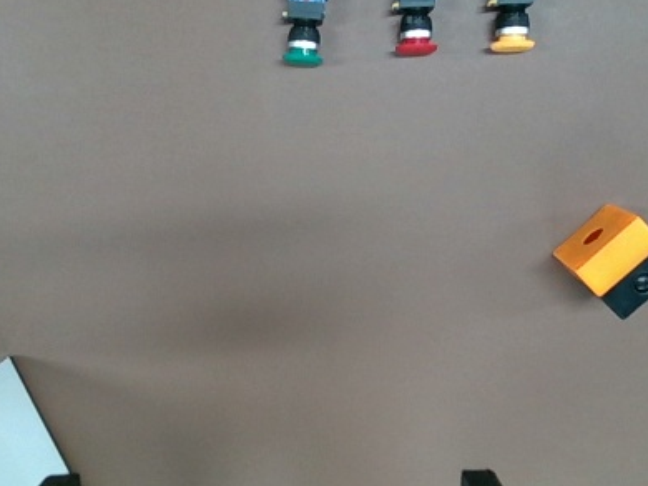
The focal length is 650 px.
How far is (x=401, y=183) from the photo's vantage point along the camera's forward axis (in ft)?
2.098

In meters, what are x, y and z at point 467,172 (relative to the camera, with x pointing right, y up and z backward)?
(0.141, 0.069, -0.633)

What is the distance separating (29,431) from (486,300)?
50.5cm

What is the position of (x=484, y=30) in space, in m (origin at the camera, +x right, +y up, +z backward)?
(0.150, 0.198, -0.604)

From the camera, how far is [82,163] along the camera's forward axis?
0.653m

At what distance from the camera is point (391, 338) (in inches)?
26.59

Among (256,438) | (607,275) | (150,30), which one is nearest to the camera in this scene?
(607,275)

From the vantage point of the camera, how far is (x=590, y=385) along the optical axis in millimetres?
673

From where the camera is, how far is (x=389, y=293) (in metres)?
0.665

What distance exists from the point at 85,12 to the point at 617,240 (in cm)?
53.9

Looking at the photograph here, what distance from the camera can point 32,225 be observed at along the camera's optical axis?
26.40 inches

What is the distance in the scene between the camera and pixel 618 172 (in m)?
0.624

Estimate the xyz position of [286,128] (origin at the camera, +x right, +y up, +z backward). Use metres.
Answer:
(-0.037, 0.112, -0.634)

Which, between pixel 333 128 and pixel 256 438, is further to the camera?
pixel 256 438

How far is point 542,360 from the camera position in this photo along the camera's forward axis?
67.0cm

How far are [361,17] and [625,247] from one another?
318 mm

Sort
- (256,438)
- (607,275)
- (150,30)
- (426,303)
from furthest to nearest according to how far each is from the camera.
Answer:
(256,438) > (426,303) > (150,30) > (607,275)

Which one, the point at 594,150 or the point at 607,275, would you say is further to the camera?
the point at 594,150

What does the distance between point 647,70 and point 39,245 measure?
0.630 meters

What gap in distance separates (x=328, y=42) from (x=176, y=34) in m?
0.146

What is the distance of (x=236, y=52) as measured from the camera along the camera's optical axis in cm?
62.0

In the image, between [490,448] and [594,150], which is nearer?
[594,150]

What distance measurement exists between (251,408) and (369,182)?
0.278 metres
